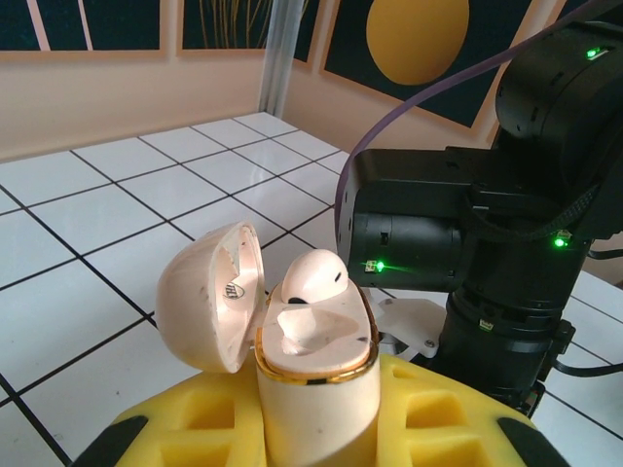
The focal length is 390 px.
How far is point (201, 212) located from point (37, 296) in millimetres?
192

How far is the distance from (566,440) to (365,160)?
311mm

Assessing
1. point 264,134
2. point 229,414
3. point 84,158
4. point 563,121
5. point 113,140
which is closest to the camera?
point 229,414

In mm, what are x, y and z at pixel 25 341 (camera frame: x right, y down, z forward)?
(-210, 79, 282)

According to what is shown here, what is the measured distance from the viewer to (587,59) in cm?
14.7

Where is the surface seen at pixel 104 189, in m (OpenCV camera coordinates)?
(-0.244, -0.055, 0.456)

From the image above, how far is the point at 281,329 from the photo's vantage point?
0.070 meters

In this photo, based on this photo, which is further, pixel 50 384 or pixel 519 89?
pixel 50 384

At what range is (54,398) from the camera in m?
0.255

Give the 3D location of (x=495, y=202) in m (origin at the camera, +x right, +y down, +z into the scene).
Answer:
(0.081, -0.014, 0.166)

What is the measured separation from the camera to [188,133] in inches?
24.86

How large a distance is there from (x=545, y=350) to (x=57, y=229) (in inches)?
16.75

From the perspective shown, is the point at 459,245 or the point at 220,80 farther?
the point at 220,80

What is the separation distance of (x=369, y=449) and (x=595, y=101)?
0.143m

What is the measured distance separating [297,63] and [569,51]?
27.84 inches

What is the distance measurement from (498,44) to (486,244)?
534mm

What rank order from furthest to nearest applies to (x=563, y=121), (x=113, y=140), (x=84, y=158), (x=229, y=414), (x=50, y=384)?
(x=113, y=140), (x=84, y=158), (x=50, y=384), (x=563, y=121), (x=229, y=414)

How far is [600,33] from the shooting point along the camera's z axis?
0.157 m

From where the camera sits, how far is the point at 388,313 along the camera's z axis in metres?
0.276

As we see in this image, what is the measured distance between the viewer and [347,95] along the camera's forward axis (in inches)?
29.73

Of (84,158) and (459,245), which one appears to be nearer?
(459,245)

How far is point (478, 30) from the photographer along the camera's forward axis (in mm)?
596

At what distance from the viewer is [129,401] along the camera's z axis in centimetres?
26.5
